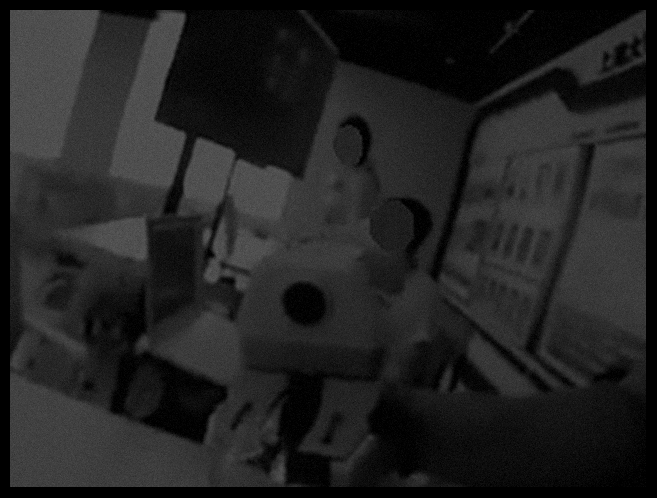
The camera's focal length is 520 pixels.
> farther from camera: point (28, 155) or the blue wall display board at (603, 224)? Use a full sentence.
Comparing how far point (28, 155) and the blue wall display board at (603, 224) are from the camera, the farther is point (28, 155).
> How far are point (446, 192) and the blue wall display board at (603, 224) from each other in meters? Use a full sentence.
The straight-line distance between point (446, 192) and the blue wall display board at (603, 224) is 2.50 m.
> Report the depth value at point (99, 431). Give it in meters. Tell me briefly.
Point (99, 431) has a depth from the camera of 0.75 m.
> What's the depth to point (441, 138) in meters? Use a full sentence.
The distance between the camera and point (441, 138) comes out to 4.52 m.
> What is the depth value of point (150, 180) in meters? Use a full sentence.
Relative to the camera, point (150, 180) sits at a depth of 4.47 m.
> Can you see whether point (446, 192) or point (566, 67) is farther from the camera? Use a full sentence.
In this photo, of point (446, 192) and point (566, 67), the more distant one is point (446, 192).
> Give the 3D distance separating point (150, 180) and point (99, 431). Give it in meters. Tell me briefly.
As the crow flies, point (150, 180) to point (99, 431) is 4.02 m.
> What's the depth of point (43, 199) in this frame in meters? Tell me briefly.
The z-distance from the camera to point (43, 199) is 3.33 m.
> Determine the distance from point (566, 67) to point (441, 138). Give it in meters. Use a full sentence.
A straight line from point (566, 67) to point (441, 138) would be 1.82 m long.
